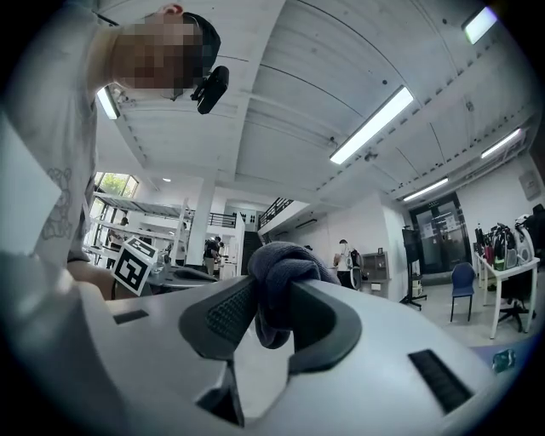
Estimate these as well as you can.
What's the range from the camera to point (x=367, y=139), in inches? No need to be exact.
44in
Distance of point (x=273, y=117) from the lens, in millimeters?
1383mm
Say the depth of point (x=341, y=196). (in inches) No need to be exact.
126in
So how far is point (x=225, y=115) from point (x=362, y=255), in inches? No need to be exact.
152in
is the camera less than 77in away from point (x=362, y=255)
no
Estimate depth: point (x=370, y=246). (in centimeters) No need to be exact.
265cm
